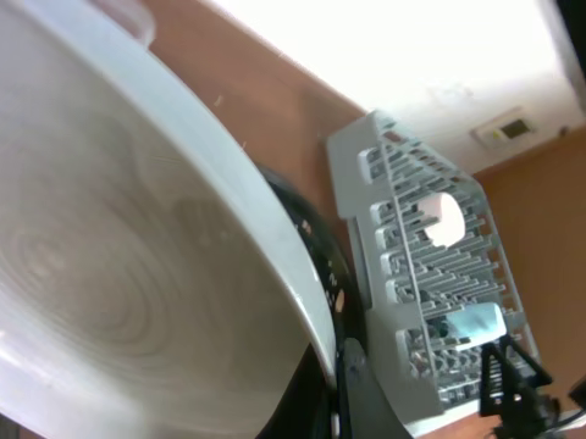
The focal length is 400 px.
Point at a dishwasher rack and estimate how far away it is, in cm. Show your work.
Position in the image: (374, 144)
Edges: (372, 112), (469, 402)
Size in pixels = sqrt((469 - 372)^2 + (402 - 112)^2) = 306 px
True size ≈ 53.0 cm
Depth = focal length * true size / size in pixels = 400 * 53.0 / 306 = 69.3 cm
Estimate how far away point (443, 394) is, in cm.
64.7
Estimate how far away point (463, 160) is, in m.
1.12
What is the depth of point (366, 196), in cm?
62.0
